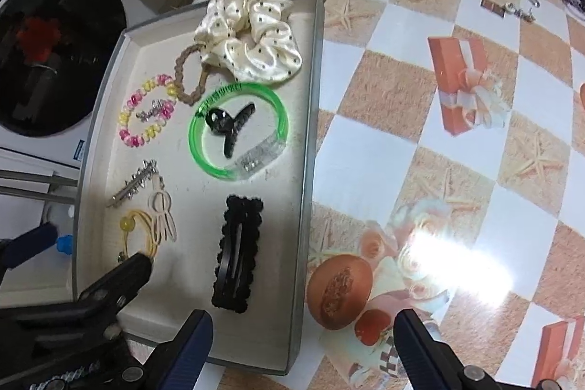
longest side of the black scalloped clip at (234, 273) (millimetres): 82
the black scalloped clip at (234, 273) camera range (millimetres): 206
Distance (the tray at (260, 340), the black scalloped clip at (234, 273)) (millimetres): 53
